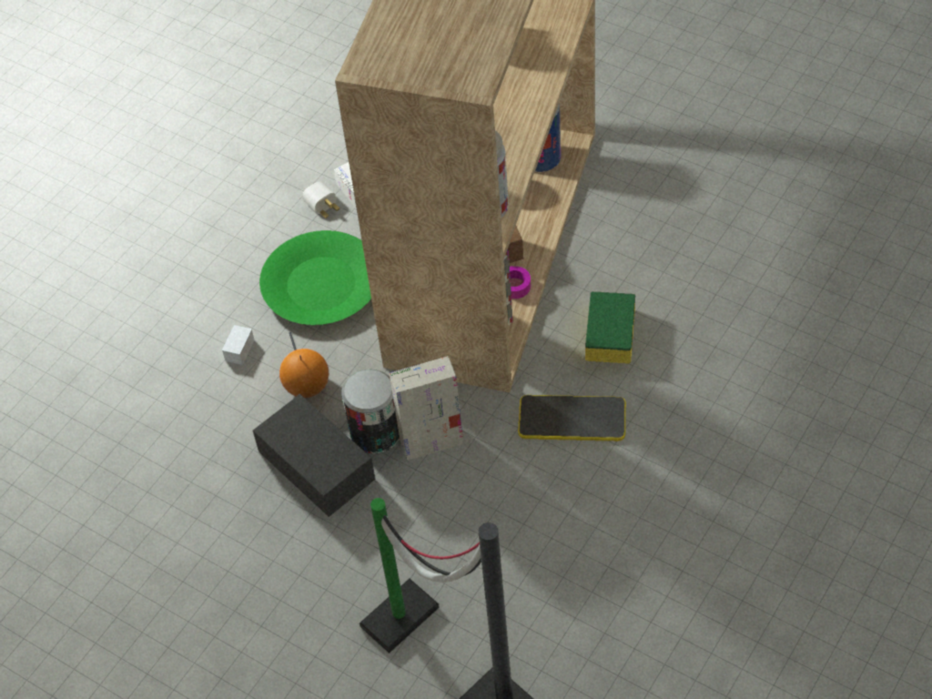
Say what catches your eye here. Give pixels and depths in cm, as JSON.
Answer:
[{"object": "block", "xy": [238, 345], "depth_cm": 250.0}, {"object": "box", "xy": [314, 455], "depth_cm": 234.0}]

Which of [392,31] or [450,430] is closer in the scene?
[392,31]

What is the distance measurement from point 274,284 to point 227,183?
24.3 centimetres

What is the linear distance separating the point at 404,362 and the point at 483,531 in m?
0.703

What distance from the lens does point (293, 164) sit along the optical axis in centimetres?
275.0

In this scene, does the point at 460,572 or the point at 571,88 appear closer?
the point at 460,572

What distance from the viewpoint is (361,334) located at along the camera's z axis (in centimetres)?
253.3

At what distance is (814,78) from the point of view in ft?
9.169

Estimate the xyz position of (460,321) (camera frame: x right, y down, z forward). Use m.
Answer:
(-0.007, -0.038, 2.347)

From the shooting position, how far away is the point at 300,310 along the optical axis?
2.557 m

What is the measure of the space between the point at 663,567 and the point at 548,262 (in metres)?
0.544

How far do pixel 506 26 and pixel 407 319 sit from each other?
0.487 metres

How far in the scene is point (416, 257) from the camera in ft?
7.411

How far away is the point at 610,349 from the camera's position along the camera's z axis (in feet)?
8.023

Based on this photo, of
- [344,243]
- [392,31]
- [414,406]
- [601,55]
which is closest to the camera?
[392,31]

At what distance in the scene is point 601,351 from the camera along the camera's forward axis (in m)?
2.453

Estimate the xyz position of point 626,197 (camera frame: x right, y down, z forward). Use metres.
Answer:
(0.252, -0.238, 2.663)

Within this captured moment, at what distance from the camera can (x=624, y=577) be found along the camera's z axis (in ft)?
7.416
